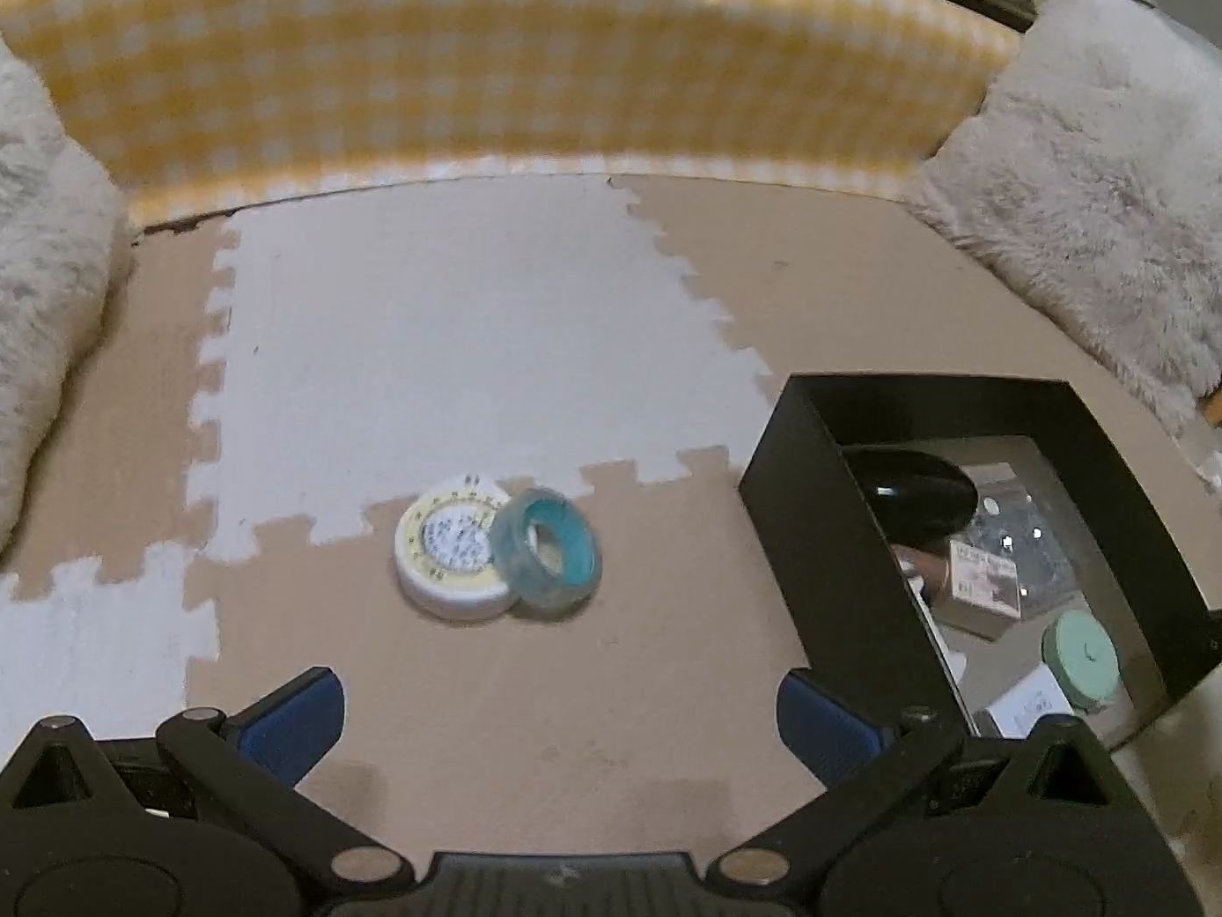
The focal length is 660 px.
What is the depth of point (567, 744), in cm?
21.7
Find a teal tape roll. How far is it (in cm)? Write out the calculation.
Position in the image: (540, 536)
Endpoints: (511, 501), (580, 602)
Apparent size = √((580 - 511)² + (602 - 501)²) = 122 px
Real size ≈ 4.4 cm
Distance from the camera = focal length · real size / apparent size = 660 · 4.4 / 122 = 23.8 cm
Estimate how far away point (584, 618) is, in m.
0.247
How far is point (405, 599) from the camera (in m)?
0.242
